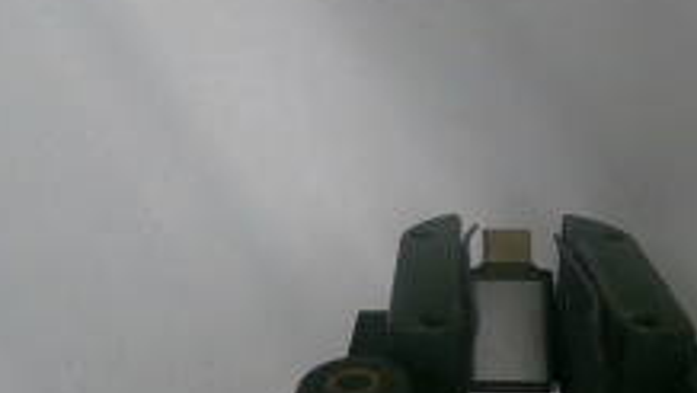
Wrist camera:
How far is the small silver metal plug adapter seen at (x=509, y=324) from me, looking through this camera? I'd estimate 4.1 inches.
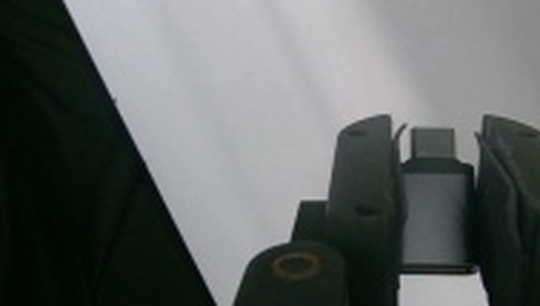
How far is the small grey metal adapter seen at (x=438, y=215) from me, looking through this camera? I'd estimate 4.3 inches.
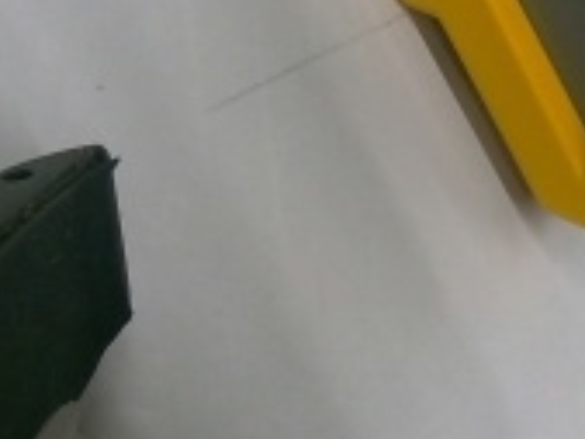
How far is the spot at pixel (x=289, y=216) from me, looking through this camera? I'd estimate 5.9 inches.
